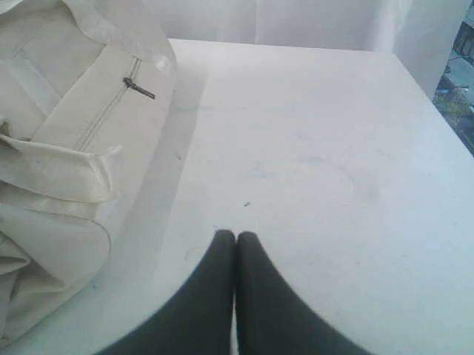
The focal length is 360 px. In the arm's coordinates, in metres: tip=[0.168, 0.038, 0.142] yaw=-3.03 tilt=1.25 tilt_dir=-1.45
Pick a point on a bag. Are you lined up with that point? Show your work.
Bag: pixel (67, 140)
Where the gripper would land, going straight down: below the picture
Offset right in the picture ≈ -0.132 m
Offset up in the picture ≈ 0.164 m
Picture right, in the arm's axes = (cos(yaw), sin(yaw)) = (cos(-3.03), sin(-3.03)) = (-0.994, -0.111)
Picture up, in the arm's axes = (-sin(yaw), cos(yaw)) = (0.111, -0.994)
Move = offset right * picture right + offset up * picture up = -0.132 * (-0.994, -0.111) + 0.164 * (0.111, -0.994) = (0.149, -0.148) m
Target = tip + move = (0.168, 0.038) + (0.149, -0.148) = (0.317, -0.110) m
Distance to move = sqrt(0.149^2 + (-0.148)^2) = 0.210 m
Lined up (within 0.02 m)? 0.210 >= 0.02, so no
